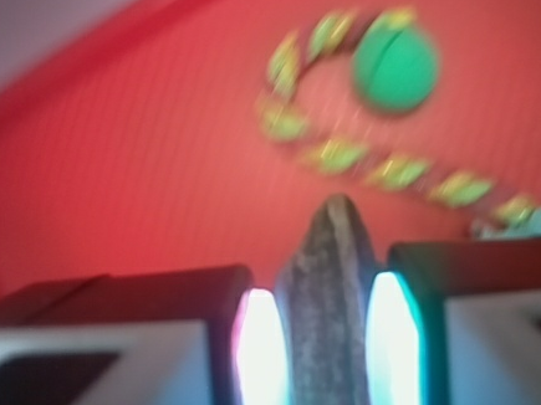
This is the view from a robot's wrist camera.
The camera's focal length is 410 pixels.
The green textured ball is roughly 4.0cm across.
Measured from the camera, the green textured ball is 18.5cm away.
